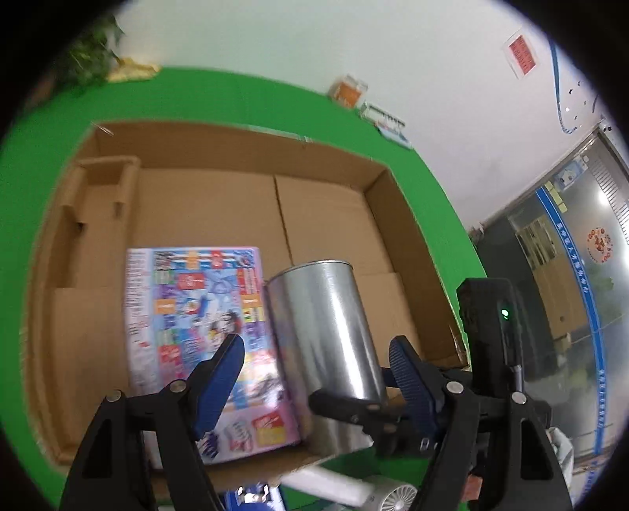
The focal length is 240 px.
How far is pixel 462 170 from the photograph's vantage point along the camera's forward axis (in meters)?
1.172

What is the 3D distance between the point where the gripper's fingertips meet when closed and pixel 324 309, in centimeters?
6.1

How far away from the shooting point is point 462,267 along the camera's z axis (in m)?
0.518

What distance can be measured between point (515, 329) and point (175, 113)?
55.4 cm

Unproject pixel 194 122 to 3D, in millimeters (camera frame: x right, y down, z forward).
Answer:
(-144, -177, 224)

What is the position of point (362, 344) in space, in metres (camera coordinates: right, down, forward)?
(0.038, 0.059, 0.189)

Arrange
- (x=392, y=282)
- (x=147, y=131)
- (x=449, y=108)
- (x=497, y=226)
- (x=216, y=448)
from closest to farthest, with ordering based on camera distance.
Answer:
(x=216, y=448) → (x=147, y=131) → (x=392, y=282) → (x=449, y=108) → (x=497, y=226)

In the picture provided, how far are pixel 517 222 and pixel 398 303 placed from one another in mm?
2268

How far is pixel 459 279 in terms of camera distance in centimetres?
48.4

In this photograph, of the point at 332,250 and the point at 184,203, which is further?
the point at 332,250

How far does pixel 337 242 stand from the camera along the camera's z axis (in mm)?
339

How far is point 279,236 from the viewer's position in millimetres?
300

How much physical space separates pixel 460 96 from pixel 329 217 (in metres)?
0.947

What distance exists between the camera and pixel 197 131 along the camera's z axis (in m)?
0.236

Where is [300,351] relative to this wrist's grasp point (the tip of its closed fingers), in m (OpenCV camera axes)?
(-0.011, 0.028, 0.054)

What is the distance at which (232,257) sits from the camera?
0.216 m

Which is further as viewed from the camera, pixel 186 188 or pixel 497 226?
pixel 497 226

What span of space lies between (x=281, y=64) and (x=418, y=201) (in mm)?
574

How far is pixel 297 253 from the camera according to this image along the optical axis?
29.8 centimetres

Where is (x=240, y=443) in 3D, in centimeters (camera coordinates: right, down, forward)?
(-5.7, 13.2, 14.6)

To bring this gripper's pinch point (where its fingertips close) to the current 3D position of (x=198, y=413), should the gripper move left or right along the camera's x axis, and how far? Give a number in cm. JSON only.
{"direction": "left", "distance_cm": 3.9}

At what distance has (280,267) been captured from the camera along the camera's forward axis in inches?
11.03

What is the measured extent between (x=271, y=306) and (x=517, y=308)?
0.190 m

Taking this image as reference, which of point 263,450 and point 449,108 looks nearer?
point 263,450

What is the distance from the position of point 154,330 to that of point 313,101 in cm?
70.7

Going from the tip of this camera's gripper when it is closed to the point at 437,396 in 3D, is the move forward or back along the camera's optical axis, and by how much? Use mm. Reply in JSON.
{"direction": "back", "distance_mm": 62}

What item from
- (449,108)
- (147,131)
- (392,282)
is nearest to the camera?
(147,131)
